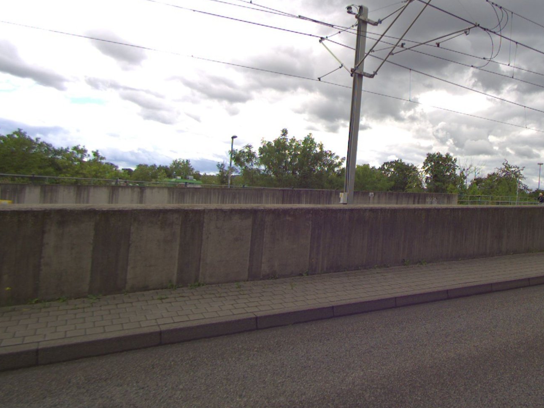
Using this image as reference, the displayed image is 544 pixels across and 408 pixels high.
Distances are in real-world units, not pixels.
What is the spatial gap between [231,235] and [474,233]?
5.33m

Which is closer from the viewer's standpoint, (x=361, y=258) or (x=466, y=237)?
(x=361, y=258)

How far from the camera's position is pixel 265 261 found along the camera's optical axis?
6212 mm

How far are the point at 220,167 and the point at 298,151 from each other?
19.2 feet

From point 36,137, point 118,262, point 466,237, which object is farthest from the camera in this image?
point 36,137

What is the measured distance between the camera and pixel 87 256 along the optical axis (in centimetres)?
520

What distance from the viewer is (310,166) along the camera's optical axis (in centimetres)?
2792

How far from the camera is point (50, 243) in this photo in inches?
200

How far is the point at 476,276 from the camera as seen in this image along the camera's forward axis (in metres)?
6.43

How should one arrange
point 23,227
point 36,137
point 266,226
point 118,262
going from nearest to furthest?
point 23,227, point 118,262, point 266,226, point 36,137

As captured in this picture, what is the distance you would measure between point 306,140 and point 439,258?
22130mm

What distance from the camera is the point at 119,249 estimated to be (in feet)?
17.6

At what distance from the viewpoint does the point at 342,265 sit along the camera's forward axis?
6.84 meters

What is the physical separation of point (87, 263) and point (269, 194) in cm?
1343

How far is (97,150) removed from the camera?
1529 inches

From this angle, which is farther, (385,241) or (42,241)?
(385,241)

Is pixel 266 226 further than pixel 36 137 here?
No

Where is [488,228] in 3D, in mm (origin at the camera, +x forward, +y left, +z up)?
(8409, -4613, -498)

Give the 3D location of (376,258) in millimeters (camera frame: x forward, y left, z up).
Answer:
(7118, -1835, -908)

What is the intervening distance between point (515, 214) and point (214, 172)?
19.6m

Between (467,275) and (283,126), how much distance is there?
83.5ft

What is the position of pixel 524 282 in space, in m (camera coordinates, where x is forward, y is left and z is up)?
(6.68, -4.32, -1.30)

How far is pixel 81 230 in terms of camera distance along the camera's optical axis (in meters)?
5.18
